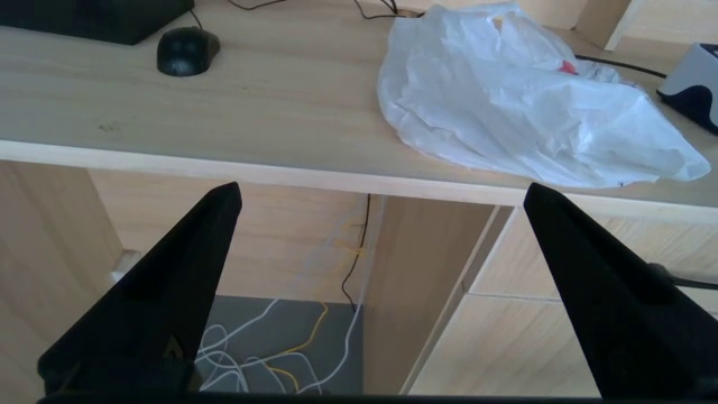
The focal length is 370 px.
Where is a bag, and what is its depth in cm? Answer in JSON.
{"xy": [527, 91], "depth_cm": 23.9}
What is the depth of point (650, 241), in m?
0.349
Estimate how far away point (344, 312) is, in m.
1.194
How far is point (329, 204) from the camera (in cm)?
93.3
